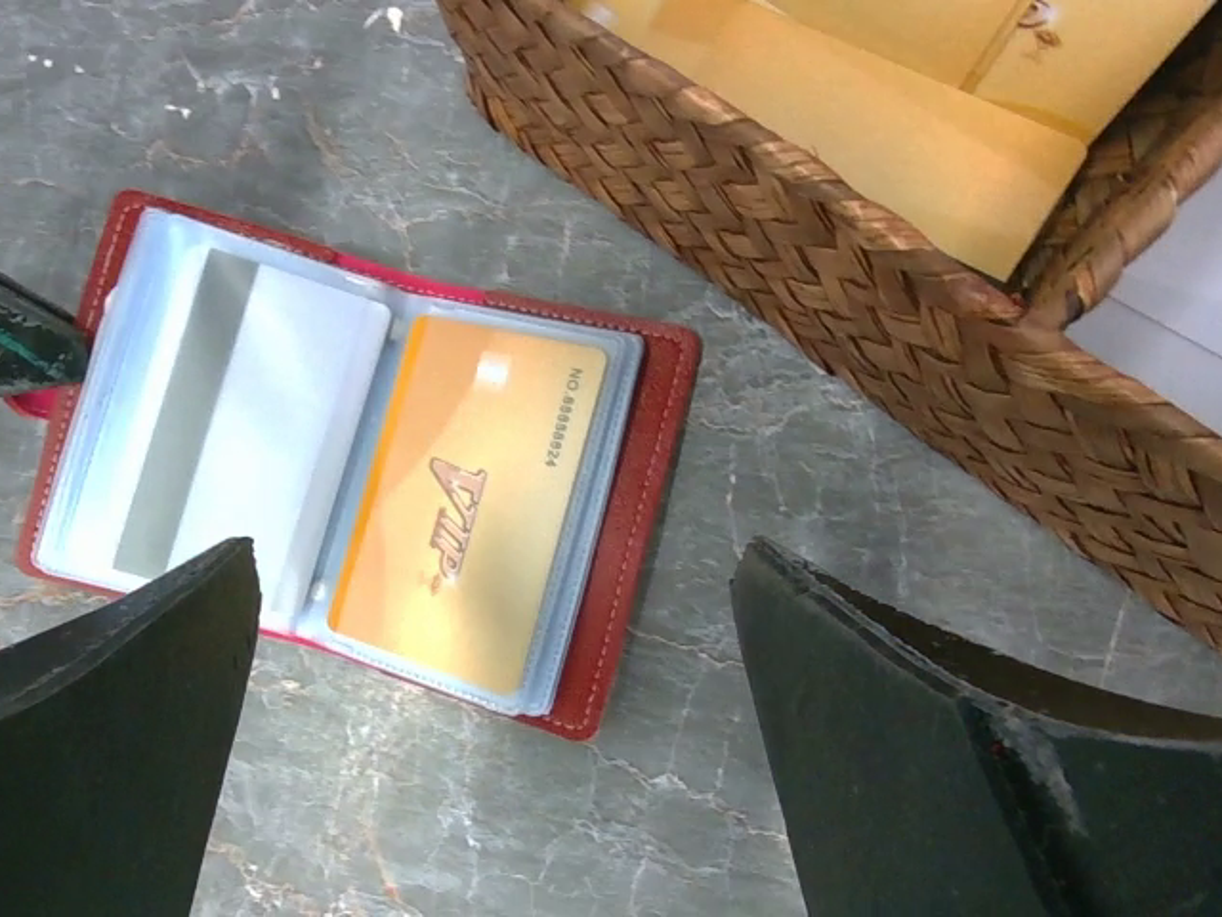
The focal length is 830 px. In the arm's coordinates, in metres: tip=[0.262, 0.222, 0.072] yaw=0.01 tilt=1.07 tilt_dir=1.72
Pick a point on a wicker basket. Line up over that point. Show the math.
Wicker basket: at (1158, 495)
Going straight down, the gripper lands at: (547, 564)
Gap right in the picture ≈ 0.105 m
Gap up in the picture ≈ 0.008 m
Picture right, in the arm's axes = (cos(yaw), sin(yaw)) = (cos(0.01), sin(0.01)) = (1.000, 0.010)
Picture up, in the arm's axes = (-sin(yaw), cos(yaw)) = (-0.010, 1.000)
Move = gap right × picture right + gap up × picture up = 0.105 × (1.000, 0.010) + 0.008 × (-0.010, 1.000) = (0.105, 0.009) m
Goal = tip + move = (0.262, 0.222) + (0.105, 0.009) = (0.367, 0.231) m
Distance to move = √(0.105² + 0.009²) = 0.105 m
Lined up before the move (within 0.02 m)? 0.105 ≥ 0.02, so no
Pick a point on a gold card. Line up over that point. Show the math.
Gold card: at (493, 402)
Going straight down, the gripper lands at: (547, 564)
Gap right in the picture ≈ -0.014 m
Gap up in the picture ≈ 0.040 m
Picture right, in the arm's axes = (cos(yaw), sin(yaw)) = (cos(0.01), sin(0.01)) = (1.000, 0.010)
Picture up, in the arm's axes = (-sin(yaw), cos(yaw)) = (-0.010, 1.000)
Move = gap right × picture right + gap up × picture up = -0.014 × (1.000, 0.010) + 0.040 × (-0.010, 1.000) = (-0.014, 0.040) m
Goal = tip + move = (0.262, 0.222) + (-0.014, 0.040) = (0.248, 0.262) m
Distance to move = √((-0.014)² + 0.040²) = 0.042 m
Lined up before the move (within 0.02 m)? 0.042 ≥ 0.02, so no
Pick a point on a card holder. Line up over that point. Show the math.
Card holder: at (363, 415)
Going straight down, the gripper lands at: (547, 564)
Gap right in the picture ≈ -0.049 m
Gap up in the picture ≈ 0.039 m
Picture right, in the arm's axes = (cos(yaw), sin(yaw)) = (cos(0.01), sin(0.01)) = (1.000, 0.010)
Picture up, in the arm's axes = (-sin(yaw), cos(yaw)) = (-0.010, 1.000)
Move = gap right × picture right + gap up × picture up = -0.049 × (1.000, 0.010) + 0.039 × (-0.010, 1.000) = (-0.049, 0.039) m
Goal = tip + move = (0.262, 0.222) + (-0.049, 0.039) = (0.213, 0.261) m
Distance to move = √((-0.049)² + 0.039²) = 0.063 m
Lined up before the move (within 0.02 m)? 0.063 ≥ 0.02, so no
